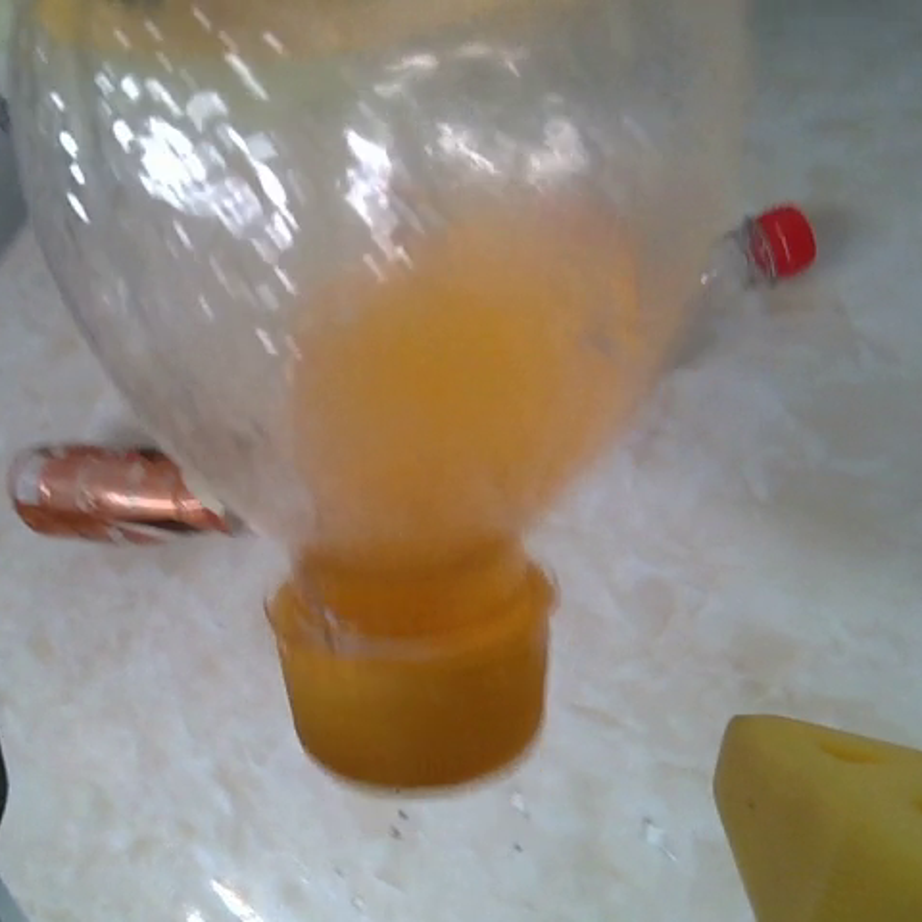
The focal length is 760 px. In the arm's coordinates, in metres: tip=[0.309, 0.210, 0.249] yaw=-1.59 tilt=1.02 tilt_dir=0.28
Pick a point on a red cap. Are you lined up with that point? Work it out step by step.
Red cap: pixel (784, 241)
Spot straight below the gripper: (632, 837)
Gap right in the picture: about 0.107 m
Gap up in the picture: about 0.217 m
Picture right, in the arm's axes = (cos(yaw), sin(yaw)) = (cos(-1.59), sin(-1.59)) = (-0.019, -1.000)
Picture up, in the arm's axes = (-sin(yaw), cos(yaw)) = (1.000, -0.019)
Move = gap right * picture right + gap up * picture up = 0.107 * (-0.019, -1.000) + 0.217 * (1.000, -0.019) = (0.215, -0.111) m
New position = tip + move = (0.309, 0.210) + (0.215, -0.111) = (0.524, 0.099) m
Length of the move = sqrt(0.215^2 + (-0.111)^2) = 0.242 m
Lined up (within 0.02 m)? 0.242 >= 0.02, so no
